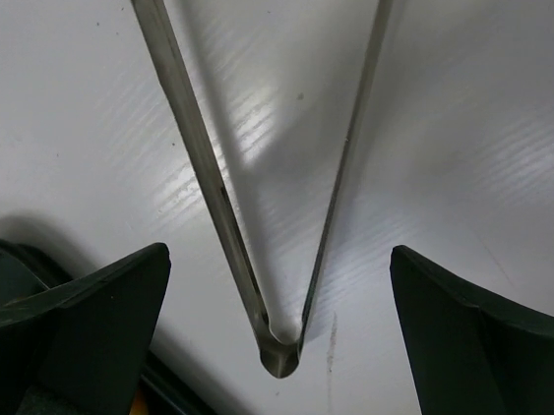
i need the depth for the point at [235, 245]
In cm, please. 20.5 cm
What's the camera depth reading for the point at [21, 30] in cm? 18.7 cm
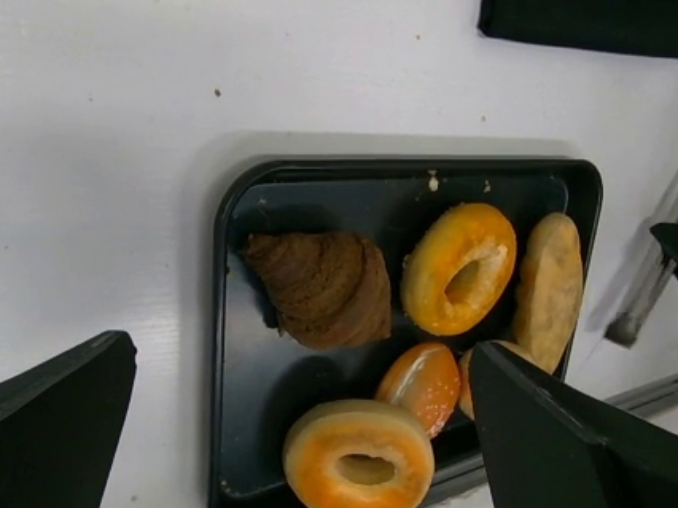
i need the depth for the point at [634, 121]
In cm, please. 55.3 cm
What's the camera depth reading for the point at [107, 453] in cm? 12.8 cm
